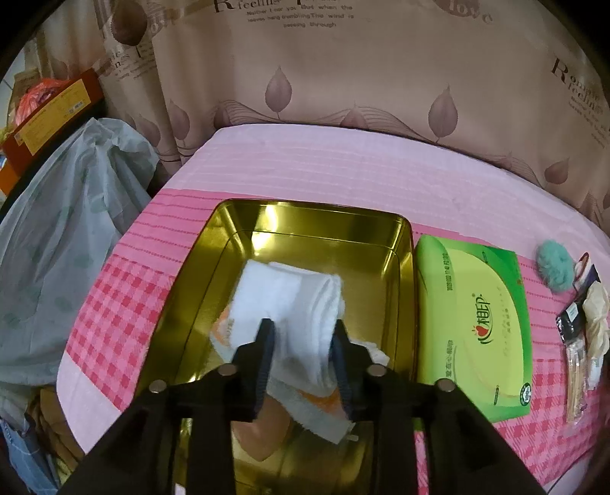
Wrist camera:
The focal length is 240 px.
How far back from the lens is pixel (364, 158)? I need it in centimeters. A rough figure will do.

31 centimeters

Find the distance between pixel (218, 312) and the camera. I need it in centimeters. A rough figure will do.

20 centimeters

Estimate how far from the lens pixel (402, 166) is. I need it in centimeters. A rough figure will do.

30 centimeters

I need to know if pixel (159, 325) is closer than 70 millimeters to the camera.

no

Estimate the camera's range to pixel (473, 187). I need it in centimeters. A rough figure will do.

27 centimeters

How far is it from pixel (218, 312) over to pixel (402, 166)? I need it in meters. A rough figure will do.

0.31 meters

